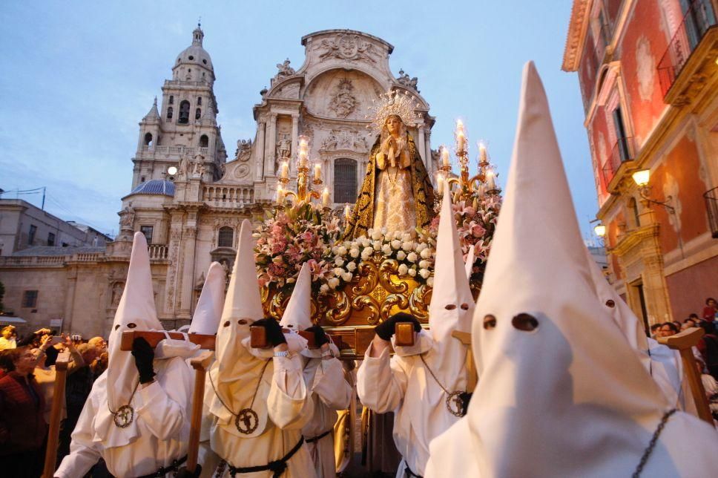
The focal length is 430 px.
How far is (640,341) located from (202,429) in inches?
125

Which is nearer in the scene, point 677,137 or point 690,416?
point 690,416

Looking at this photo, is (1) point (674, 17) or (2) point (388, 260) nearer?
(2) point (388, 260)

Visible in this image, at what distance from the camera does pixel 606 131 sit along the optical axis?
1595 cm

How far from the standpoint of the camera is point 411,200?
19.2ft

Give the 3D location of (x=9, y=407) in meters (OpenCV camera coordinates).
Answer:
(-3.25, 1.57, 3.96)

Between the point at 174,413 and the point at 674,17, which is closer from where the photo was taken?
the point at 174,413

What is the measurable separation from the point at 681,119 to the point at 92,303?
27352 millimetres

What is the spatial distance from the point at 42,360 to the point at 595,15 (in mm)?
19606

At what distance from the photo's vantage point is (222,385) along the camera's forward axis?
9.57ft

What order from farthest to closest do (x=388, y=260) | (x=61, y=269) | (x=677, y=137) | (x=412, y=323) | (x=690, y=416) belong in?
(x=61, y=269)
(x=677, y=137)
(x=388, y=260)
(x=412, y=323)
(x=690, y=416)

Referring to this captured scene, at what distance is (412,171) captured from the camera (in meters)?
5.96

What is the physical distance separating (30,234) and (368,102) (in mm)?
25192

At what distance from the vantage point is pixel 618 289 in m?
15.2

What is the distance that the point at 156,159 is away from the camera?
39.3 meters

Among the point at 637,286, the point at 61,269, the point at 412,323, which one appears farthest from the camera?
the point at 61,269

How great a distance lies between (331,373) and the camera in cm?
328

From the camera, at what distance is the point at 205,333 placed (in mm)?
3887

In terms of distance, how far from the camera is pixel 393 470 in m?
4.39

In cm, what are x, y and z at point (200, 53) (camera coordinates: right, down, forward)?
(-1716, -2013, 4616)

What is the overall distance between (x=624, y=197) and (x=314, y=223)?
1252 centimetres

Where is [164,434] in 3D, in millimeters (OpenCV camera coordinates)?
(-1285, 1289, 2811)

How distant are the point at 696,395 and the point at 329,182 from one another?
2300 centimetres
